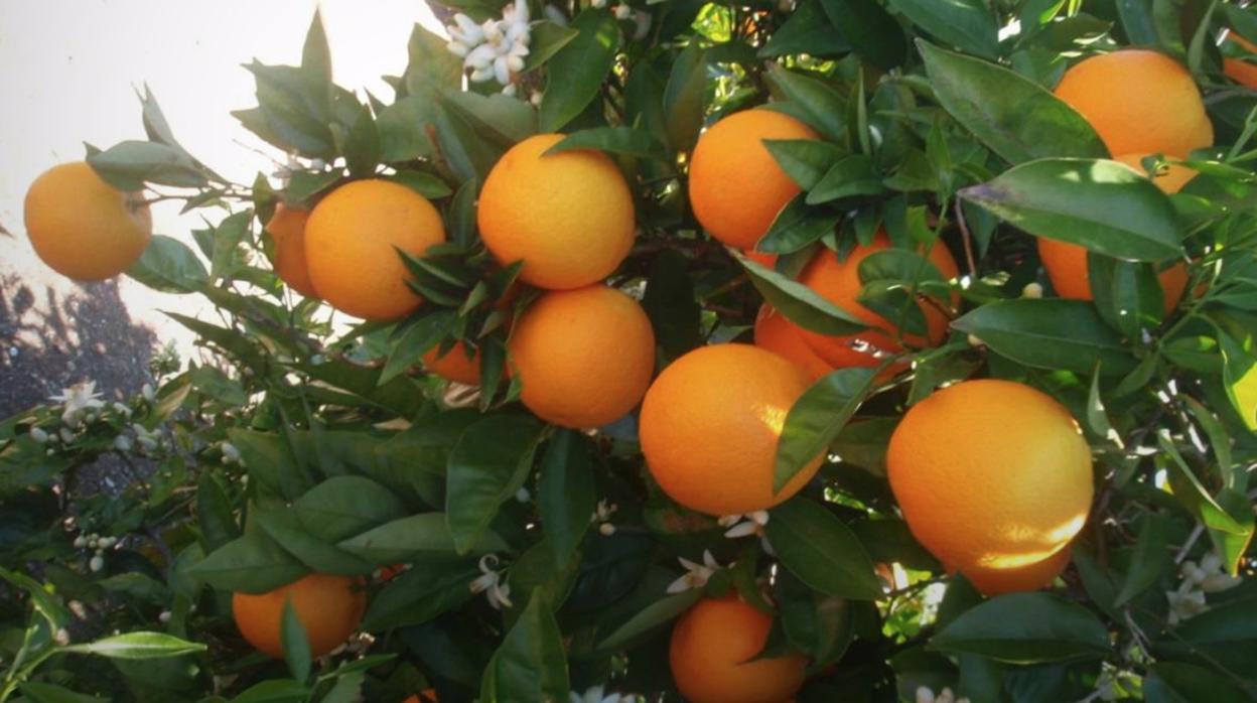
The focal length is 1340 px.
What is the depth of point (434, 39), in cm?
69.3
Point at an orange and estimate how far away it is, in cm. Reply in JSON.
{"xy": [992, 480], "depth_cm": 50.0}
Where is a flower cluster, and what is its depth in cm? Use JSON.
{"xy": [1198, 586], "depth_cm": 58.9}
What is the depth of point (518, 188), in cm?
59.4
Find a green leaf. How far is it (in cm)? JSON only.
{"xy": [1086, 206], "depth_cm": 47.9}
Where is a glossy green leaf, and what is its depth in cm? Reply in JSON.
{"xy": [1025, 630], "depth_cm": 56.0}
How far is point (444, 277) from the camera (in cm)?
61.1
